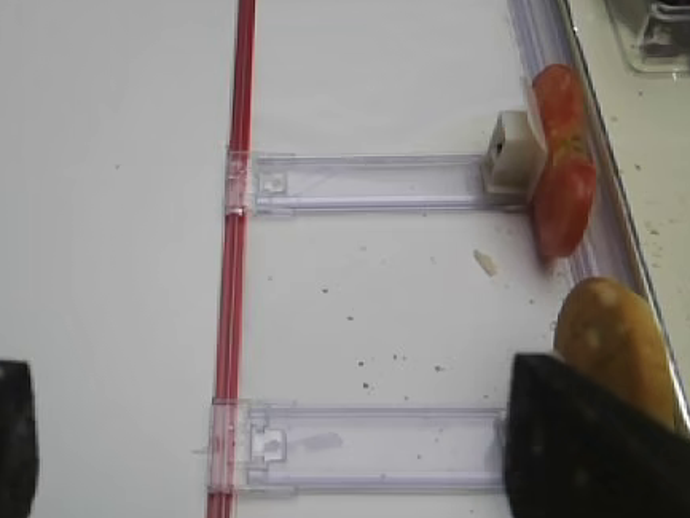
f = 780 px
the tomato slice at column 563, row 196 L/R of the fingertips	right
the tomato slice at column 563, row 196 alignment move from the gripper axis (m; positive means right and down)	0.13, 0.04
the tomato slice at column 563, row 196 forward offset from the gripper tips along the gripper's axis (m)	0.22
